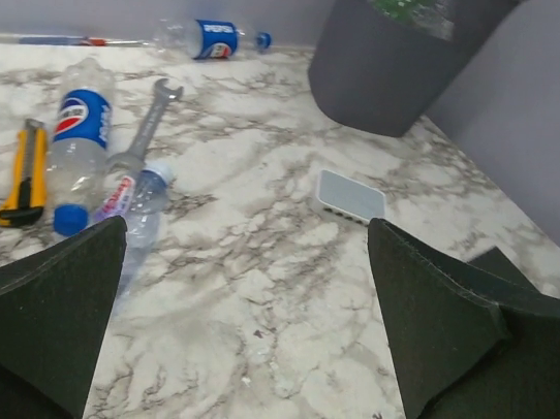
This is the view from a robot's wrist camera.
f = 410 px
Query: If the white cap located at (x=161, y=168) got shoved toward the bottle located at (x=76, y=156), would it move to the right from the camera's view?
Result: no
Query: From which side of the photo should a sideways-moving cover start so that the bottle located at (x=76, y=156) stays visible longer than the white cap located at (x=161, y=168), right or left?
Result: right
